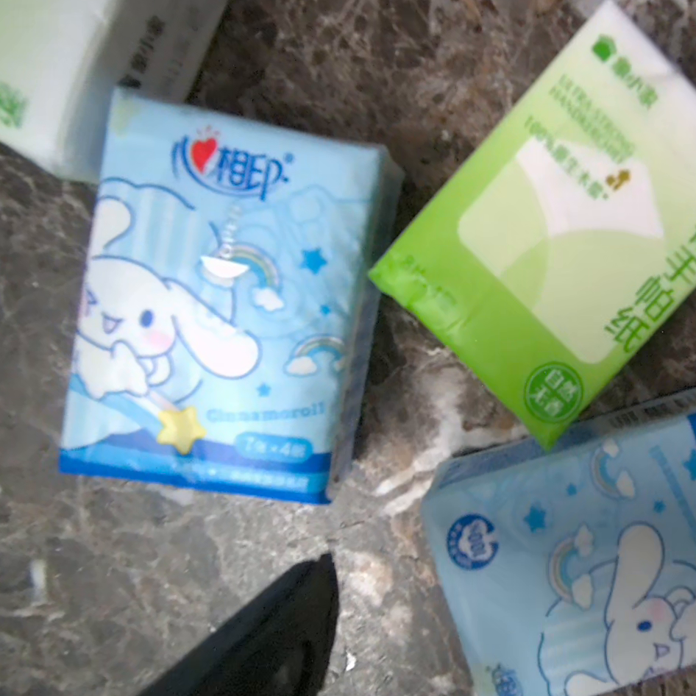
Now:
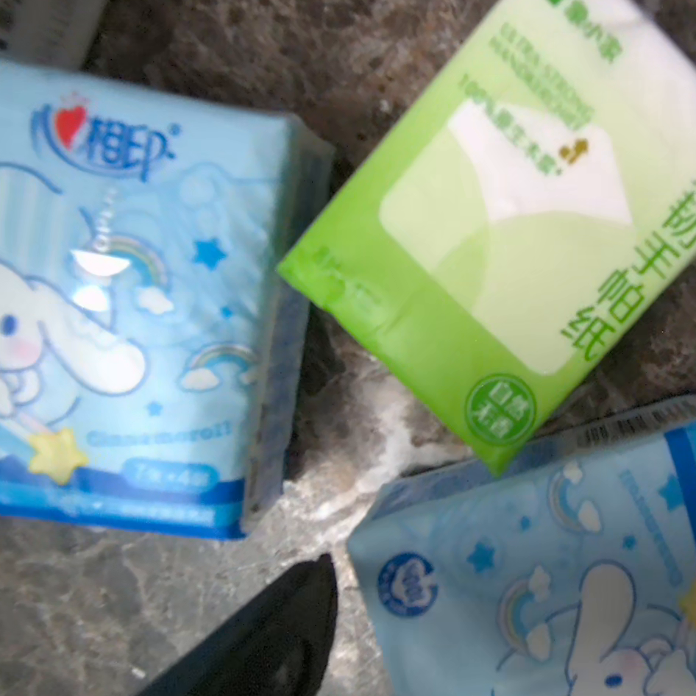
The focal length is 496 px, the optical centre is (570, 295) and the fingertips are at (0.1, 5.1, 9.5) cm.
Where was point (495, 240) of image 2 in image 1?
[552, 251]
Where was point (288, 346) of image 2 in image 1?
[364, 341]
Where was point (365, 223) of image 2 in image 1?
[445, 236]
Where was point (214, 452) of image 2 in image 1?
[310, 428]
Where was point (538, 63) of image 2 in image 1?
[589, 108]
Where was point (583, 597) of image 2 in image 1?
[620, 552]
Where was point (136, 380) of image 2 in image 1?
[250, 365]
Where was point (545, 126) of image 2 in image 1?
[594, 159]
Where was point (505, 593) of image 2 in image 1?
[554, 549]
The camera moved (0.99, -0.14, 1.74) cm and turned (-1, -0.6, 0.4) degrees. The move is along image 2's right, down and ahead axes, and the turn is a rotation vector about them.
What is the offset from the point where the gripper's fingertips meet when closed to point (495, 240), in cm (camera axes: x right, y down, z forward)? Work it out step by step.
In image 1: (552, 251)
Lens distortion: small
With the camera's turn undone = (552, 251) rotated by (1, 0.6, -0.4) degrees = (557, 242)
Disparity in x = 557 − 495 = 62 px
Pixels from centre = 557 − 570 = -13 px
Depth = (focal length × move right − pixels from centre × move ahead) / disparity = (496 × 0.99 − (-13) × 1.74) / 62 = (491.04 − (-22.62)) / 62 = 513.66 / 62 = 8.3 cm
Right of the camera = (x − centre x) × depth / focal length = (495 − 570) × 8.3 / 496 = -1.3 cm
Down from the camera = (y − centre y) × depth / focal length = (240 − 295) × 8.3 / 496 = -0.9 cm
Offset = (right, down, depth) − fingertips = (-1.3, -0.9, 8.3) − (0.1, 5.1, 9.5) = (-1.4, -6.0, -1.2) cm
Would the fingertips close on that exact spot? no
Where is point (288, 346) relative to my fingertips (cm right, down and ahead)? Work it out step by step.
In image 1: (364, 341)
Lens distortion: small
With the camera's turn undone = (364, 341) rotated by (1, 0.6, -0.4) degrees = (371, 334)
Disparity in x = 371 − 288 = 83 px
Pixels from centre = 371 − 570 = -199 px
Depth = (focal length × move right − pixels from centre × move ahead) / disparity = (496 × 0.99 − (-199) × 1.74) / 83 = (491.04 − (-346.26)) / 83 = 837.3 / 83 = 10.1 cm
Right of the camera = (x − centre x) × depth / focal length = (288 − 570) × 10.1 / 496 = -5.7 cm
Down from the camera = (y − centre y) × depth / focal length = (346 − 295) × 10.1 / 496 = 1.0 cm
Offset = (right, down, depth) − fingertips = (-5.7, 1.0, 10.1) − (0.1, 5.1, 9.5) = (-5.8, -4.1, 0.6) cm
Would the fingertips close on that exact spot? no
